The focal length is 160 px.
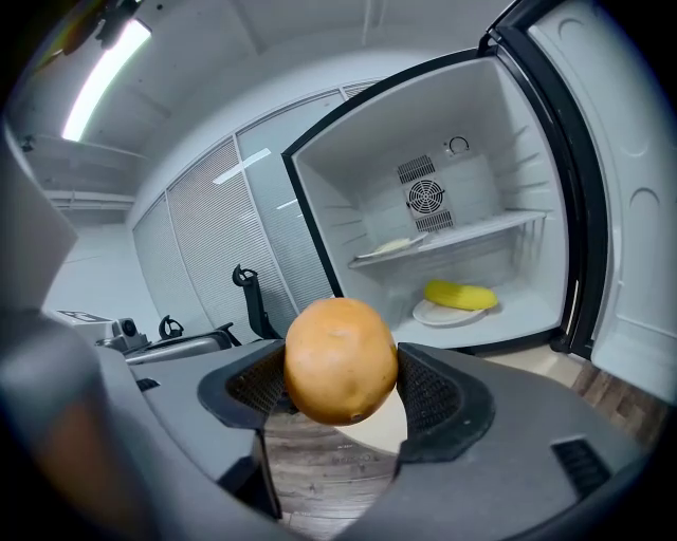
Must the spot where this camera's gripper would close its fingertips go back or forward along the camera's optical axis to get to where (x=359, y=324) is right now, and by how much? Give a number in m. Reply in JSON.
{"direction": "back", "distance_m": 0.030}

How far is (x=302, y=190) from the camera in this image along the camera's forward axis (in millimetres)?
270

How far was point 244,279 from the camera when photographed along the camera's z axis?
1164 mm

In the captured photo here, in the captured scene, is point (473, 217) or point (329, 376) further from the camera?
point (473, 217)

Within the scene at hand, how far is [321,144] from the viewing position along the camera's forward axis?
9.34 inches

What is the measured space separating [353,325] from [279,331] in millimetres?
1613

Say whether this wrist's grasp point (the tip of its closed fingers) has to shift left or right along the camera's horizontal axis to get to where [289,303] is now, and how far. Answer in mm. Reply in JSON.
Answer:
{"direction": "left", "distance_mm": 452}

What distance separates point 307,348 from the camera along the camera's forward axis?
7.1cm

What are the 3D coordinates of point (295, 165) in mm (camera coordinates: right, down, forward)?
(-81, -188, 260)

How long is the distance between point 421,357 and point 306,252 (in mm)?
1299

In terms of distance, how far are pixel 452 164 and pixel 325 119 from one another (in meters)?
0.296

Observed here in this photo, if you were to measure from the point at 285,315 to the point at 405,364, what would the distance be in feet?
4.943

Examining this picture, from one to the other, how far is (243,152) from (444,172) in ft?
5.451

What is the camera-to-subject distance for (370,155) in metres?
0.325

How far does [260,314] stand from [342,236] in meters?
0.980

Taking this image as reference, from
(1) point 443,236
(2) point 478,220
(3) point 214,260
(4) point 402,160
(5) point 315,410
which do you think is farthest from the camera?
(3) point 214,260

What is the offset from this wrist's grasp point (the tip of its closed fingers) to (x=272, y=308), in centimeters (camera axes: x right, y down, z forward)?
(-62.4, 32.9, 130.1)

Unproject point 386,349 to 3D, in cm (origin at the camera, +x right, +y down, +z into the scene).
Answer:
(2.4, 4.2, 7.5)

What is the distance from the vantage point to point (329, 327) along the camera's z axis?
2.96 inches

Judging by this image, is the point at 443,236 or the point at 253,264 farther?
the point at 253,264

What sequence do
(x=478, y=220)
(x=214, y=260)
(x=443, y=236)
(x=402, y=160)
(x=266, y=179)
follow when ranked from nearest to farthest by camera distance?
(x=443, y=236)
(x=478, y=220)
(x=402, y=160)
(x=266, y=179)
(x=214, y=260)

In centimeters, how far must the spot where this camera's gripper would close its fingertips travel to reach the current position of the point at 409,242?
21.5

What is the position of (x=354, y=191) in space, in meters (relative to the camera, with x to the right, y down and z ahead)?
(0.040, -0.202, 0.402)

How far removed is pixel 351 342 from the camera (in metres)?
0.070

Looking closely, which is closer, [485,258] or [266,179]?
[485,258]

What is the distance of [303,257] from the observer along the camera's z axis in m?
1.318

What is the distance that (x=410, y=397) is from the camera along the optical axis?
0.216 ft
